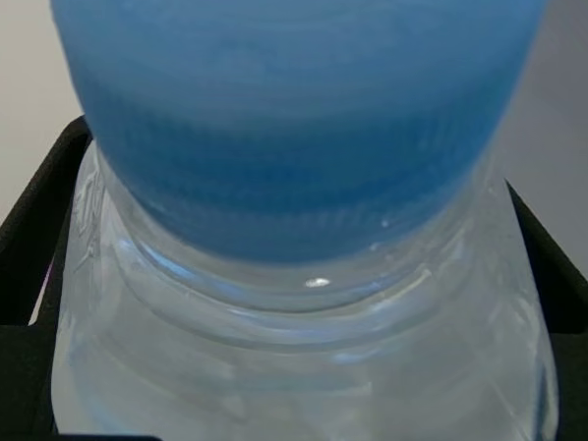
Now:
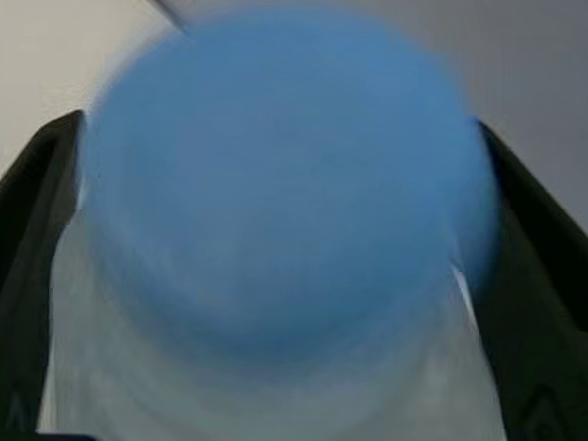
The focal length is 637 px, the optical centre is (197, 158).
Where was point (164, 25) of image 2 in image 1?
hidden
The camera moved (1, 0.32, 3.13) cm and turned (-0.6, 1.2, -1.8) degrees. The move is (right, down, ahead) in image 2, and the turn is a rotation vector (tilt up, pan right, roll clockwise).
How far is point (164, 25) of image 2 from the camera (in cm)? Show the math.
Match in image 1: hidden, so can't triangulate
Depth by eye ≈ 31.5 cm
